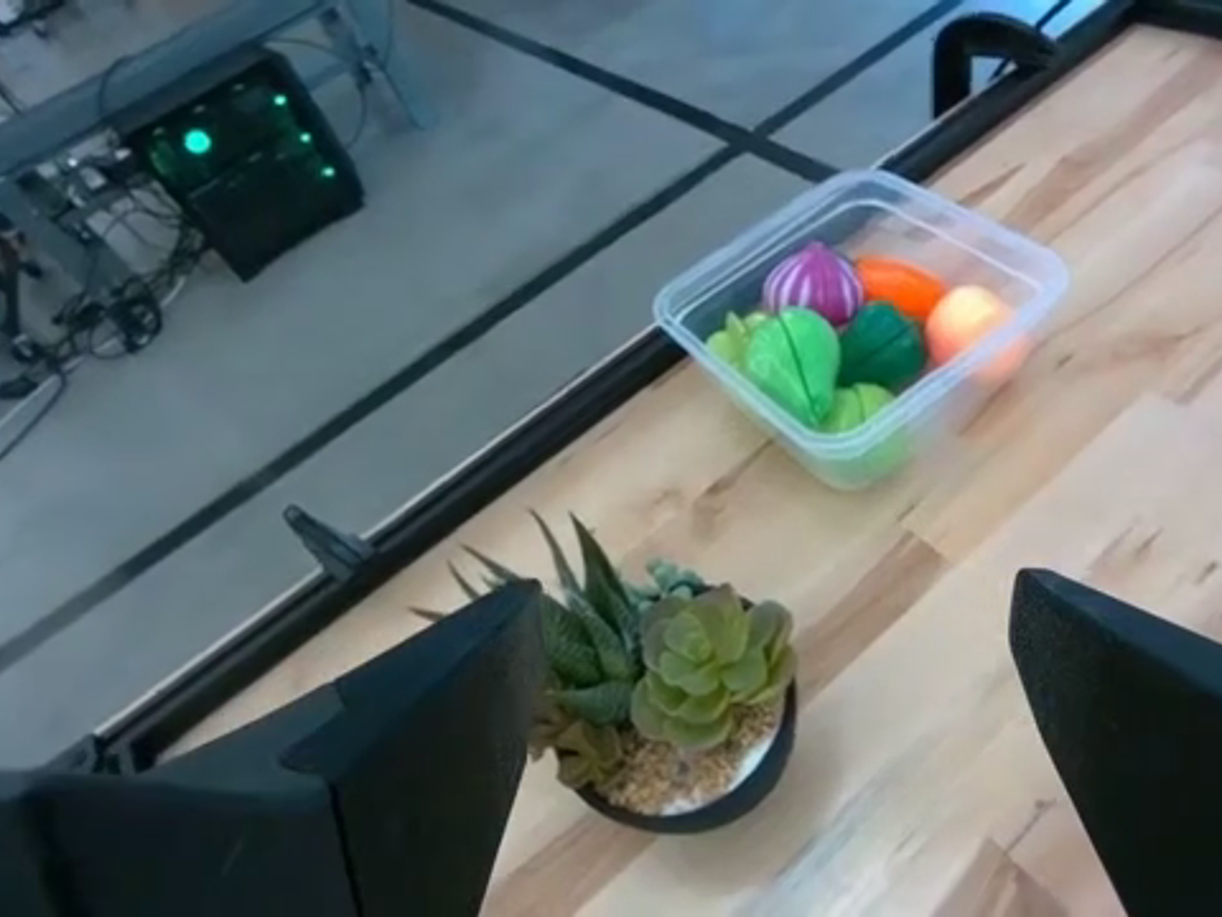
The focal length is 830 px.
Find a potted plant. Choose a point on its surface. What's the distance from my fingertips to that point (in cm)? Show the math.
Where the fingertips would meet: at (774, 611), depth: about 11.0 cm
Potted plant: at (665, 727), depth: about 30.8 cm
Forward = object depth - fingertip depth = 30.8 - 11.0 = 19.8 cm
Right of the fingertips: about -2.2 cm
Down from the fingertips: about 7.8 cm
Total distance = sqrt(forward^2 + right^2 + down^2) = sqrt(19.8^2 + (-2.2)^2 + 7.8^2) = 21.4 cm
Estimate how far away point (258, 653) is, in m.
0.47
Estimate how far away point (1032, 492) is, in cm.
41.5
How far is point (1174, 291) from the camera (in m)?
0.47
